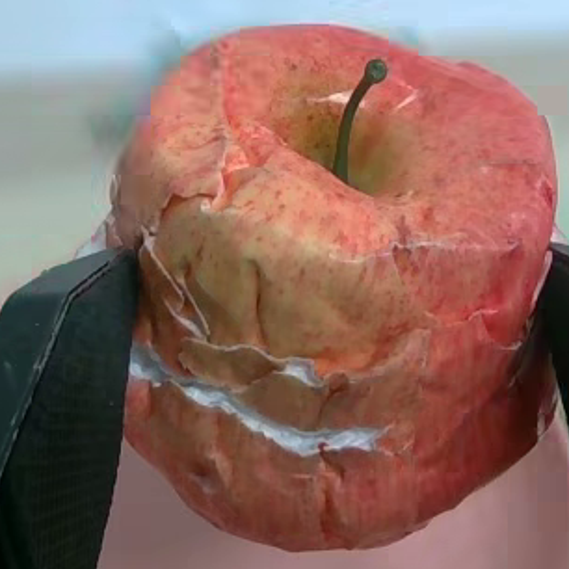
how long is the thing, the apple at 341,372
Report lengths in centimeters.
Best guess, 7.4 centimeters.
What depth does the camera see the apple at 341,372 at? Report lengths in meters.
About 0.082 meters.
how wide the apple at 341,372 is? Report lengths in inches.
Approximately 2.0 inches.
